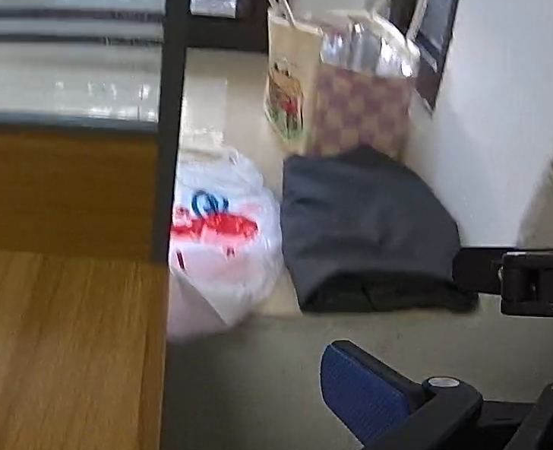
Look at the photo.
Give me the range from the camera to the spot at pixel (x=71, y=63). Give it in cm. approximately 39.5 cm
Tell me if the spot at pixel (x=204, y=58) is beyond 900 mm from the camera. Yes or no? yes
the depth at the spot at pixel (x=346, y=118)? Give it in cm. approximately 92.8 cm
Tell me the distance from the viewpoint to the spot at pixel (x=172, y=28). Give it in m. approximately 0.397 m
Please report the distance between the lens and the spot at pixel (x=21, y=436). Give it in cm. approximately 34.1 cm
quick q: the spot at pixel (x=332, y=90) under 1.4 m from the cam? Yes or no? yes
